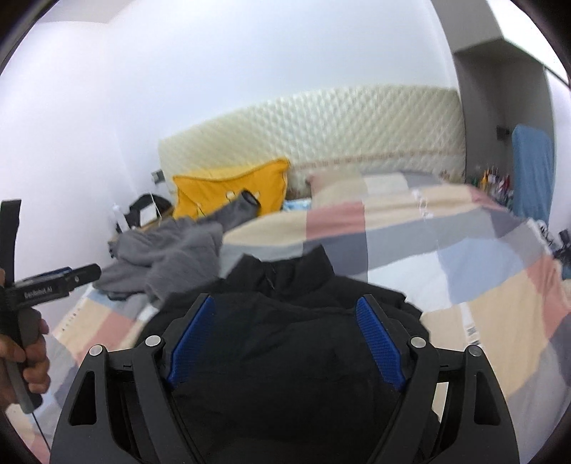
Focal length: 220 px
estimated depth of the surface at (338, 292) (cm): 37.3
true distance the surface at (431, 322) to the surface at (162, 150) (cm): 149.0
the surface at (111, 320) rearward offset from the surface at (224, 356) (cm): 23.5
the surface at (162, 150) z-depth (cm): 114.2
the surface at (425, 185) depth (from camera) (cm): 70.4
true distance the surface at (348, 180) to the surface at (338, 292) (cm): 61.1
